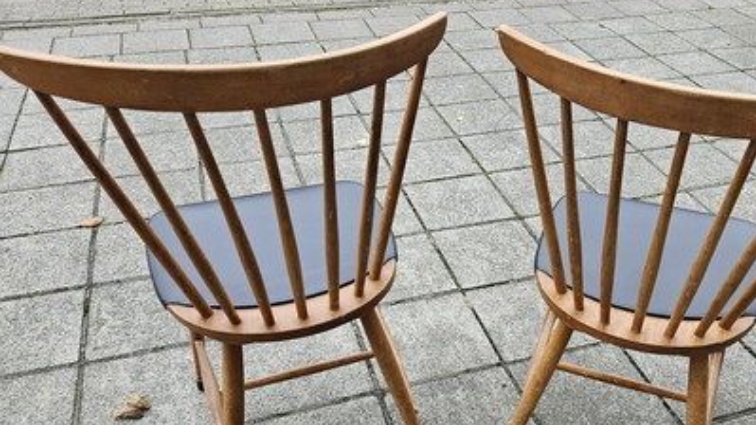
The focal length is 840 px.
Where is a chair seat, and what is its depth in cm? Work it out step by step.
Position in the image: (266, 245)
Endpoints: (148, 264), (393, 236)
Size in pixels = √((393 - 148)² + (264 - 236)²) = 247 px
Real size ≈ 40.4 cm
Depth = focal length × real size / size in pixels = 840 × 40.4 / 247 = 137.4 cm
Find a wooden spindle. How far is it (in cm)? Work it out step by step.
Position in the image: (124, 205)
Endpoints: (38, 92), (209, 315)
Size in pixels = √((209 - 38)² + (315 - 92)²) = 281 px
Real size ≈ 35.6 cm
Depth = focal length × real size / size in pixels = 840 × 35.6 / 281 = 106.4 cm
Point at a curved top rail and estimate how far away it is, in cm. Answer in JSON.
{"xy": [711, 103], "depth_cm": 95.5}
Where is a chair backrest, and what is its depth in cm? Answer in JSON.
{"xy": [692, 122], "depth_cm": 97.5}
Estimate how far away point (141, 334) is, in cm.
180.3
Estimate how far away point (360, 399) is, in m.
1.680
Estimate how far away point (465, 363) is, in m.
1.776
